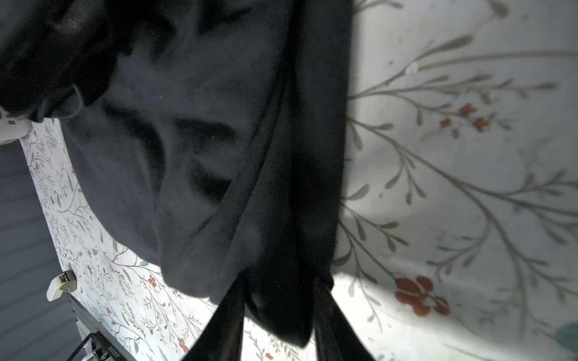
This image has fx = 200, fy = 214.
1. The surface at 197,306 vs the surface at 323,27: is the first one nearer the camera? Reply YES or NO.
NO
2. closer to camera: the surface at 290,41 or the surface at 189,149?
surface at 290,41
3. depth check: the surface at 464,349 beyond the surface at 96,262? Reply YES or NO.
NO
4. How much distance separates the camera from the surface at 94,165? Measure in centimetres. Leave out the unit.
16.4
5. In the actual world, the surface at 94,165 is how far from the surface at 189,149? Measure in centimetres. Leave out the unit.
12.2
